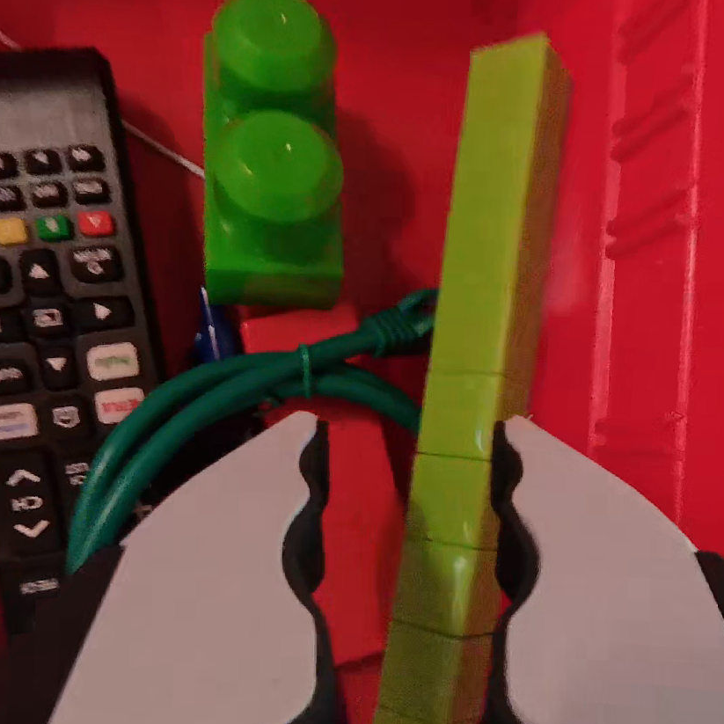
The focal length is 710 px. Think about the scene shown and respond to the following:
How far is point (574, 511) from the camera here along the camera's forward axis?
0.316 feet

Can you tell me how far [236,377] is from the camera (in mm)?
163

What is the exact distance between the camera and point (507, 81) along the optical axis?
0.172 m

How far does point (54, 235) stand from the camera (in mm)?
169

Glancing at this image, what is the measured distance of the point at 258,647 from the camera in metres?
0.076

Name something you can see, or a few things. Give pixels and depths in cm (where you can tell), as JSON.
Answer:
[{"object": "black remote control", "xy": [34, 301], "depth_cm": 16.8}, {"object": "coiled green cable", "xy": [226, 401]}, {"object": "long lime-green bar", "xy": [482, 355], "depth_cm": 15.1}, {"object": "green two-stud brick", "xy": [272, 164], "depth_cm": 15.5}]

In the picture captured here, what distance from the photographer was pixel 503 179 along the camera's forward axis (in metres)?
0.165

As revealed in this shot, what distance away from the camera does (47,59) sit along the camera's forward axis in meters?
0.179
